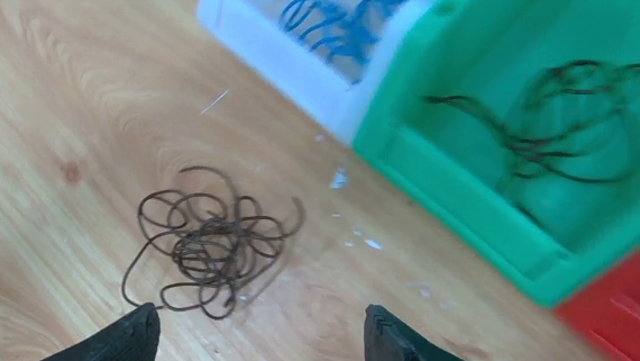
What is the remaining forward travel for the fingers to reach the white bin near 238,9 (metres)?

0.184

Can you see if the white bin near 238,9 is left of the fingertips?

yes

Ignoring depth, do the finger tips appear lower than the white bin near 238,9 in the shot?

yes

